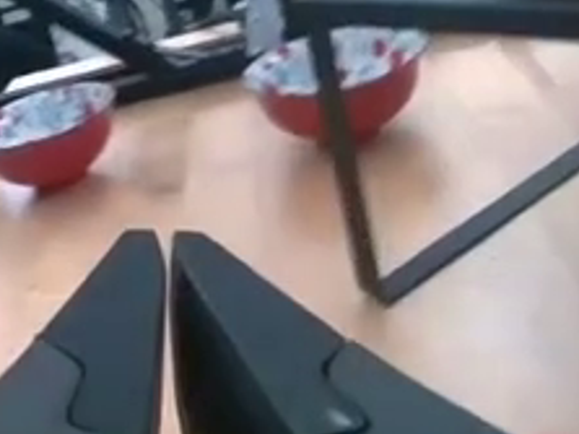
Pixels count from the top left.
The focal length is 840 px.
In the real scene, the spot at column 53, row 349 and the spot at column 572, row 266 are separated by 402 mm, point to point.
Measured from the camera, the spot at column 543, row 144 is 549 mm away.
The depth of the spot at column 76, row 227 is 586 mm.
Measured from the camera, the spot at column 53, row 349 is 72 mm away.
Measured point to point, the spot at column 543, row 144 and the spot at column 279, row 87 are 163 mm apart.
